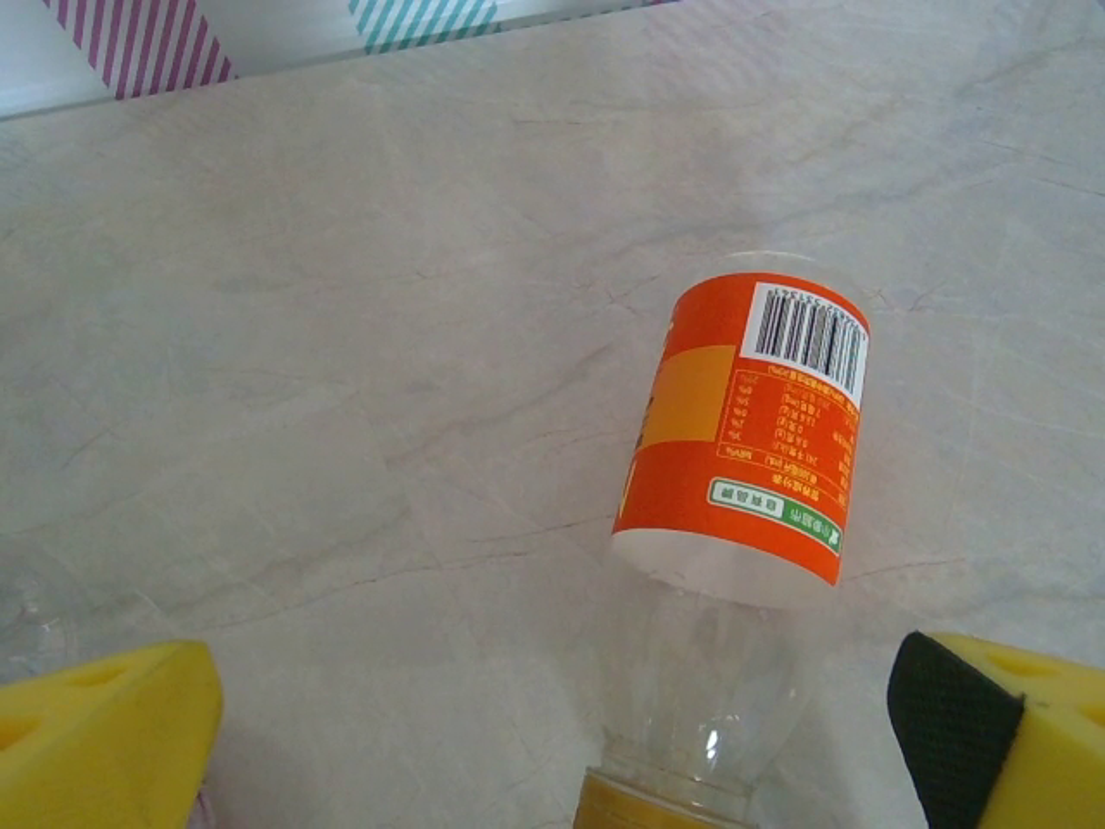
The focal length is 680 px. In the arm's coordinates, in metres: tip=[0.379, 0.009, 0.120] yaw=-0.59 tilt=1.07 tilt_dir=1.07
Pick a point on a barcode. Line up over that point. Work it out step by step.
Barcode: at (803, 332)
Going straight down, the gripper lands at: (605, 756)
Error right in the image ≈ 0.059 m
Error up in the image ≈ 0.092 m
Image right, in the arm's axes = (cos(yaw), sin(yaw)) = (cos(-0.59), sin(-0.59)) = (0.831, -0.556)
Image up, in the arm's axes = (-sin(yaw), cos(yaw)) = (0.556, 0.831)
Move = error right × image right + error up × image up = 0.059 × (0.831, -0.556) + 0.092 × (0.556, 0.831) = (0.100, 0.044) m
Goal = tip + move = (0.379, 0.009) + (0.100, 0.044) = (0.479, 0.053) m
Distance to move = √(0.100² + 0.044²) = 0.109 m
Lined up to begin with (within 0.02 m)? 0.109 ≥ 0.02, so no
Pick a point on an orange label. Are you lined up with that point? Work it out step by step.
Orange label: at (746, 444)
Going straight down, the gripper lands at: (605, 756)
Error right in the image ≈ 0.040 m
Error up in the image ≈ 0.063 m
Image right, in the arm's axes = (cos(yaw), sin(yaw)) = (cos(-0.59), sin(-0.59)) = (0.831, -0.556)
Image up, in the arm's axes = (-sin(yaw), cos(yaw)) = (0.556, 0.831)
Move = error right × image right + error up × image up = 0.040 × (0.831, -0.556) + 0.063 × (0.556, 0.831) = (0.068, 0.030) m
Goal = tip + move = (0.379, 0.009) + (0.068, 0.030) = (0.447, 0.039) m
Distance to move = √(0.068² + 0.030²) = 0.074 m
Lined up (within 0.02 m)? 0.074 ≥ 0.02, so no
